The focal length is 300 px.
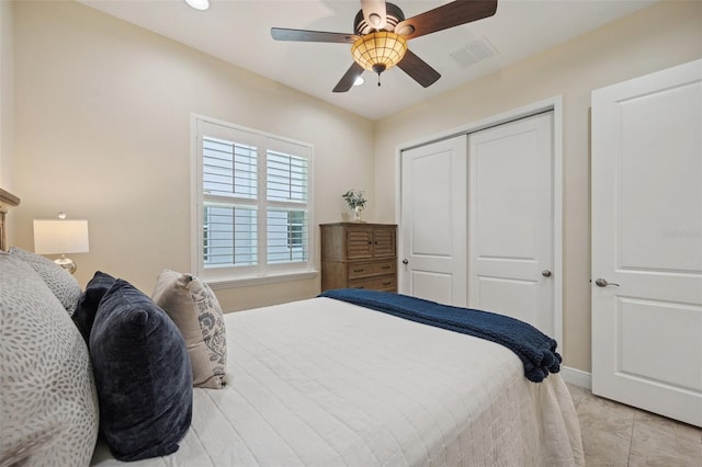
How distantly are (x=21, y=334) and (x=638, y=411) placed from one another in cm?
323

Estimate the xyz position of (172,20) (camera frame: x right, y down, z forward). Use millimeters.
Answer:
(-1387, -1660, 2344)

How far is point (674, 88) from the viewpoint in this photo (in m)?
2.04

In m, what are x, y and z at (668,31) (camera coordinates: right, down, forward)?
(2.25, -1.44, 2.14)

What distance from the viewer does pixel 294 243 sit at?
11.1 feet

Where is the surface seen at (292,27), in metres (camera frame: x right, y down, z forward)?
(-0.47, -1.66, 2.43)

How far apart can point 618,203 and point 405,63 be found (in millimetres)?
1874

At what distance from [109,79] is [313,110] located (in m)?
1.91

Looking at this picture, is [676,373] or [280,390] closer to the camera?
[280,390]

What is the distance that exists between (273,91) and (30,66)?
6.01ft

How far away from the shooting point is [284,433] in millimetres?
780

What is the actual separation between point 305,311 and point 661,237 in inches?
97.2

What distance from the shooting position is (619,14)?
2283 millimetres

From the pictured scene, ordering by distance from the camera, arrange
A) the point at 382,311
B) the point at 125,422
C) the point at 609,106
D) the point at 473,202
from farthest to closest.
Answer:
the point at 473,202 → the point at 609,106 → the point at 382,311 → the point at 125,422

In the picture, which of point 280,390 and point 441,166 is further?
point 441,166

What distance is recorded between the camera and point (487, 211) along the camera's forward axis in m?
3.14

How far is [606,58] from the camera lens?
2.40 m

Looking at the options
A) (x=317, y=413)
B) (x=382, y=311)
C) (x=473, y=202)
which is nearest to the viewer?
(x=317, y=413)

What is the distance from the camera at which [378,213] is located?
14.0 ft

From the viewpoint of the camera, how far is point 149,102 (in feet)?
8.07

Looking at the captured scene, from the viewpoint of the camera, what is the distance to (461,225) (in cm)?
334

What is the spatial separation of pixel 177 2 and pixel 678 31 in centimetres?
355

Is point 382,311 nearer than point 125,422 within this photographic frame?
No
